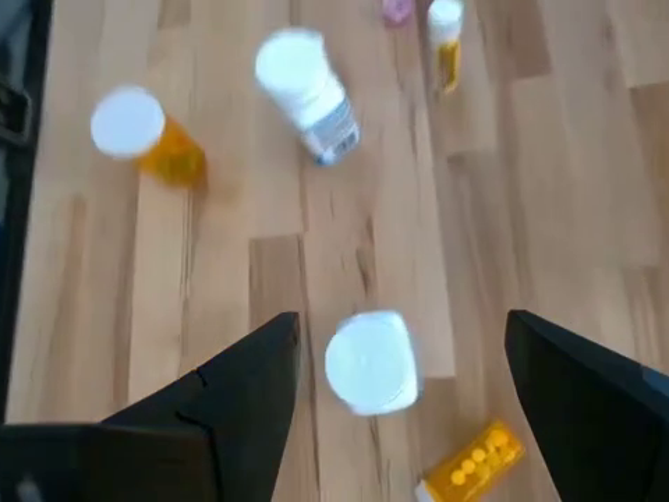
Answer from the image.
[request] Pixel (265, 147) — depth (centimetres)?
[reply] 33.4 cm
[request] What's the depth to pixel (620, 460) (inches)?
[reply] 2.5 in
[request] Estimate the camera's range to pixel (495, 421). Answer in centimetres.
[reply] 25.3 cm
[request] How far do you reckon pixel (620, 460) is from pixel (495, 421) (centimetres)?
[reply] 20.8 cm
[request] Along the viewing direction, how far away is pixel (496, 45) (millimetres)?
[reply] 312 mm
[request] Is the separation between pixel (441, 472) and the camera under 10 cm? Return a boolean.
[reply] false
